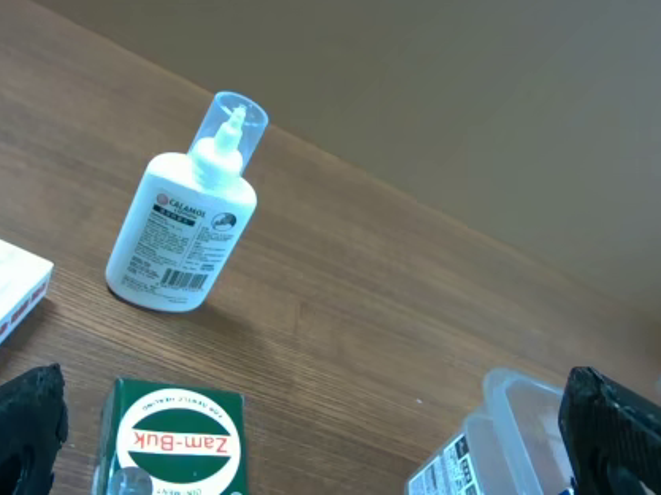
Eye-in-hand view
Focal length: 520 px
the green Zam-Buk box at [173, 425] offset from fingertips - left: 7 cm / down: 12 cm / forward: 10 cm
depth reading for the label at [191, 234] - 28 cm
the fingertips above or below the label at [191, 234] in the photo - below
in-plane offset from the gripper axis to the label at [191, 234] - left: 7 cm / down: 6 cm
